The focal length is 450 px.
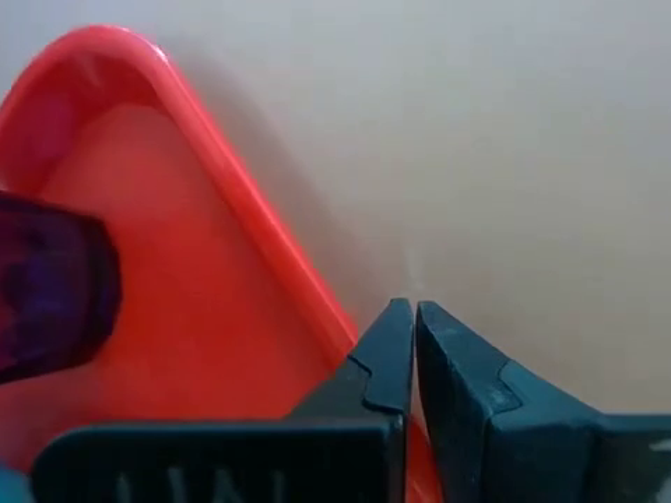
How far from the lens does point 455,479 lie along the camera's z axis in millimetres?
73

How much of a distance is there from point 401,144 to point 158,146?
9.8cm

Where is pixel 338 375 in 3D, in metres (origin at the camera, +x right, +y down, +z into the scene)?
(0.001, 0.019, 0.070)

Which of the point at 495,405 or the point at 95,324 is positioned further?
the point at 95,324

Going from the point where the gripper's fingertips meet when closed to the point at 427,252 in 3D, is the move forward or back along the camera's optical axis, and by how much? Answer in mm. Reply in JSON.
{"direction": "forward", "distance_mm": 32}

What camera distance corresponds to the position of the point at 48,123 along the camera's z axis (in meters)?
0.199

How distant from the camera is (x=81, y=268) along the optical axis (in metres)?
0.180

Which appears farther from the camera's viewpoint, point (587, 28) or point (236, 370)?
point (236, 370)

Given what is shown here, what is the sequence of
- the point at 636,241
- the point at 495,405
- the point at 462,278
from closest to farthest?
1. the point at 495,405
2. the point at 636,241
3. the point at 462,278

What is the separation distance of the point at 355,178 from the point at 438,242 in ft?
0.126

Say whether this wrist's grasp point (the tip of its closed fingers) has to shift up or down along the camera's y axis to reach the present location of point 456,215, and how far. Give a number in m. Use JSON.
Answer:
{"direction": "up", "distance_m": 0.029}

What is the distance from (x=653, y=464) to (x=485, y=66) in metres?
0.128

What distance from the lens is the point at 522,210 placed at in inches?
4.92

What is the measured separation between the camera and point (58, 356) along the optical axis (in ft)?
0.579

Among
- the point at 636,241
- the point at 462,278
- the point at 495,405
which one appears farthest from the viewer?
the point at 462,278

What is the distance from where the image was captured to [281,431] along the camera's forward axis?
0.035 m

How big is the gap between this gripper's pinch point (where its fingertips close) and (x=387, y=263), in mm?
42

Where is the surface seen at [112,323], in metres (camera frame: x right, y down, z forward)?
(-0.089, 0.029, 0.192)

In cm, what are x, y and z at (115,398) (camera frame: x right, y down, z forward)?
(-8.8, 6.0, 19.1)

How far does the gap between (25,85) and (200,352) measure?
12.6cm

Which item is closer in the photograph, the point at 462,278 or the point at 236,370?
the point at 462,278

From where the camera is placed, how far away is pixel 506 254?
12.6 centimetres

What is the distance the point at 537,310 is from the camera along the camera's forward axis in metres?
0.119

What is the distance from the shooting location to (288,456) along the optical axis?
0.116 feet

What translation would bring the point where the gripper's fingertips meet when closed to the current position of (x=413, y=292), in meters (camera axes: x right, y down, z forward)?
(0.004, -0.005, 0.033)

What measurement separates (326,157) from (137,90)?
0.271 feet

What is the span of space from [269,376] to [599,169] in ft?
0.396
